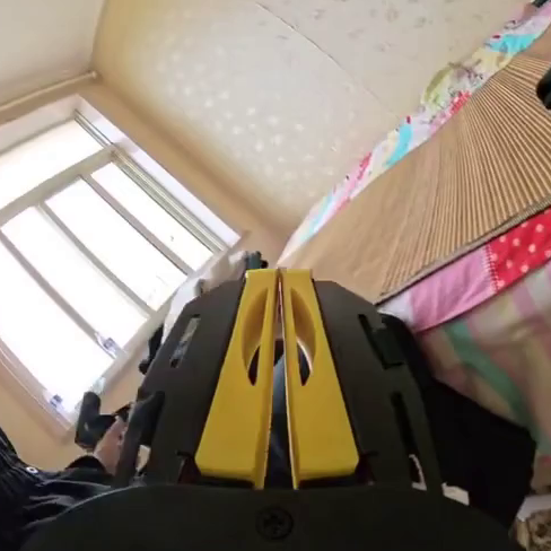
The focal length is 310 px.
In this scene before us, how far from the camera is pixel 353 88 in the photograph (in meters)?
2.056

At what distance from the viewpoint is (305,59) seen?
2.060 metres

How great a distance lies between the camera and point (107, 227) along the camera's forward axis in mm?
2612

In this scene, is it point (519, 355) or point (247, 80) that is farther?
point (247, 80)

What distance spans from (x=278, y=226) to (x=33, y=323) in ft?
7.754

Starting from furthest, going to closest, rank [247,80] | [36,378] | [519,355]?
[247,80] > [36,378] > [519,355]

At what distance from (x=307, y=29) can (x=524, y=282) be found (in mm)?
2425

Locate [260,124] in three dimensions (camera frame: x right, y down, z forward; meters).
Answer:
(-0.129, -1.309, 2.564)

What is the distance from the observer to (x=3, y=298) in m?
1.853

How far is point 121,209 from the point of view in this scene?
2746 millimetres

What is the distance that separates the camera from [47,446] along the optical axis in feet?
4.816

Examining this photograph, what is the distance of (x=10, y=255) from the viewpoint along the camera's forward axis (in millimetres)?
2011

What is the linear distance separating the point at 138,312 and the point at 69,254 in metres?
0.780

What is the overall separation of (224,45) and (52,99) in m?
1.888

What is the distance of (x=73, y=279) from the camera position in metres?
2.236

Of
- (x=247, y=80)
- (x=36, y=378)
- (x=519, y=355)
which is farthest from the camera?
(x=247, y=80)

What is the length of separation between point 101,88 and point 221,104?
161.4 cm

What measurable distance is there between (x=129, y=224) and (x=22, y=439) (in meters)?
2.011

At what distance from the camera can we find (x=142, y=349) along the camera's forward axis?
2120mm

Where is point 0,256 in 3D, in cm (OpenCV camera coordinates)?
(-221.8, -16.1, 196.2)

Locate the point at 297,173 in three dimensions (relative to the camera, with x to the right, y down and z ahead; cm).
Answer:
(19.7, -90.6, 271.1)

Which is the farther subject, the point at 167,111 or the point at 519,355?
the point at 167,111

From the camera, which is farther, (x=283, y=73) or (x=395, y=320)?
(x=283, y=73)
